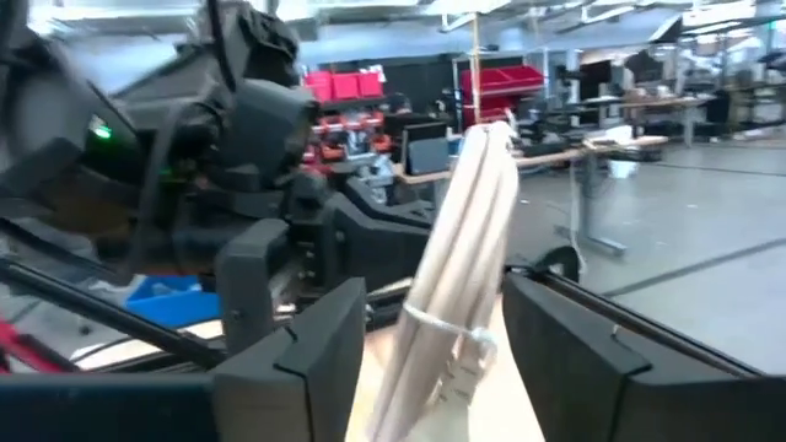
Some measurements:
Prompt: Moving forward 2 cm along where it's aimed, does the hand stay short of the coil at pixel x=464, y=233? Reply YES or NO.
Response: NO

